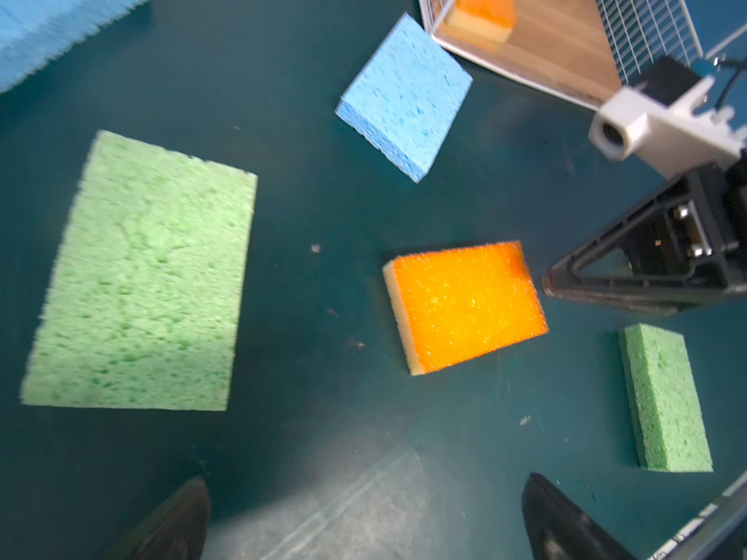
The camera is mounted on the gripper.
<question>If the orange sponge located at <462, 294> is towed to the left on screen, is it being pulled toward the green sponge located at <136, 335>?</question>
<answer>Yes.</answer>
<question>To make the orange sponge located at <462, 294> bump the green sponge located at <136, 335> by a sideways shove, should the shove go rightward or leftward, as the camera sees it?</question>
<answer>Leftward.</answer>
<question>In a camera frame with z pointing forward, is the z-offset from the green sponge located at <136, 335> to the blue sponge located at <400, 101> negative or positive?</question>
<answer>Positive.</answer>
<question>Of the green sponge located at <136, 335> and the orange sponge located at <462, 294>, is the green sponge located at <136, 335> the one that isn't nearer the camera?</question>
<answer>No.</answer>
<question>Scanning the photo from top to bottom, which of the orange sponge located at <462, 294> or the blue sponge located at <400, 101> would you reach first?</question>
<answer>The blue sponge.</answer>
